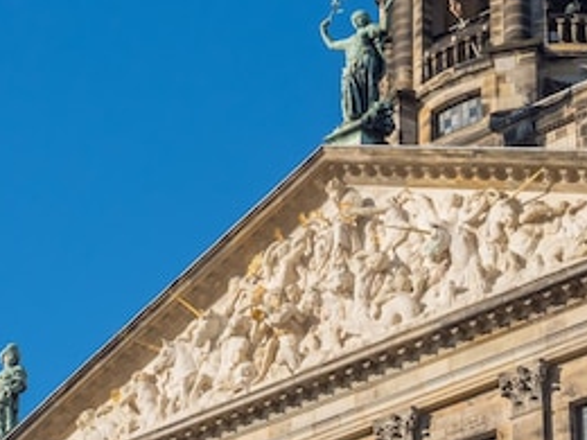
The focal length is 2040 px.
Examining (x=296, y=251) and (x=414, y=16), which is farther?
(x=414, y=16)

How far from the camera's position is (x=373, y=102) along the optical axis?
116 ft

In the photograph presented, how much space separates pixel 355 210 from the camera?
3389 centimetres

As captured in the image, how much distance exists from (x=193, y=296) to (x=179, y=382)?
5.07ft

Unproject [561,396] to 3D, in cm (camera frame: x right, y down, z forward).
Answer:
(389, 256, 2979)

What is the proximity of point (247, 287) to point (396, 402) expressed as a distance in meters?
4.46

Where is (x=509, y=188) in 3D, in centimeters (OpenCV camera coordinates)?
(336, -49, 3181)

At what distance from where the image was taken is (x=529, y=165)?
31.5m

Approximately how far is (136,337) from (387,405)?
6.12 metres

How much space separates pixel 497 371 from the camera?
100ft

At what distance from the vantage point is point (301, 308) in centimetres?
3384

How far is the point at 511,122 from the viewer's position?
117ft

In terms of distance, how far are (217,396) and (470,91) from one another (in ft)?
28.4

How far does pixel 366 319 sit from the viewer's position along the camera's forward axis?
32824 mm

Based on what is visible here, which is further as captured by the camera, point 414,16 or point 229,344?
point 414,16

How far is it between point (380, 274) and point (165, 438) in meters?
4.73

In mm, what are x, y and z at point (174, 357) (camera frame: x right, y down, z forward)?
(-2041, 2371, 35665)

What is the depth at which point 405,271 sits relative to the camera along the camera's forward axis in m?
32.7

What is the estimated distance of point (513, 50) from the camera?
127 feet

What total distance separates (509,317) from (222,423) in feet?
18.9

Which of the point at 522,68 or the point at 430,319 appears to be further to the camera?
the point at 522,68
